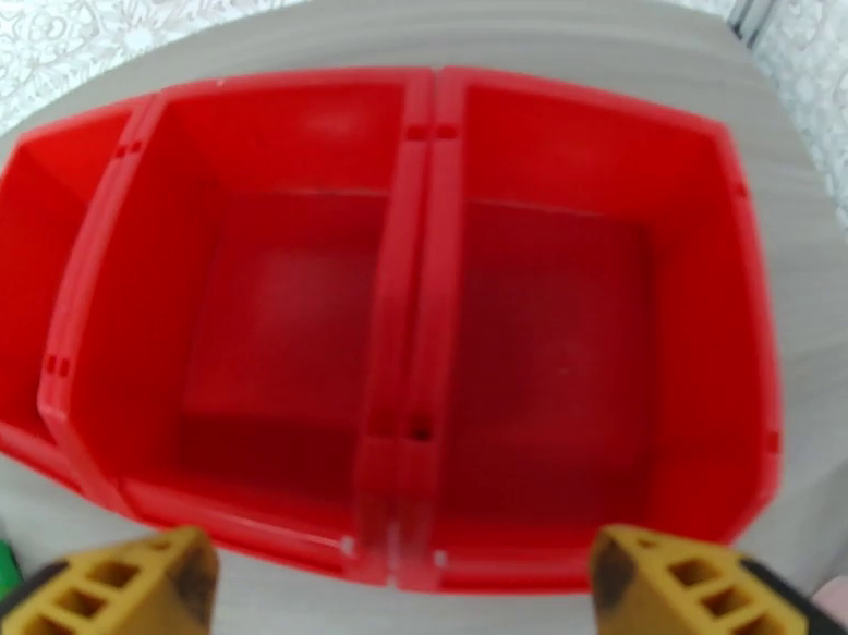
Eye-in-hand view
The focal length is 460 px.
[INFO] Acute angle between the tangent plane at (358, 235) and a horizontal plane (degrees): 1°
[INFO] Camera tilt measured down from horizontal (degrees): 73°
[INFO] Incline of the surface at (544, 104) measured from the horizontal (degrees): 87°
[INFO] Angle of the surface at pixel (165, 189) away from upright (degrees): 0°
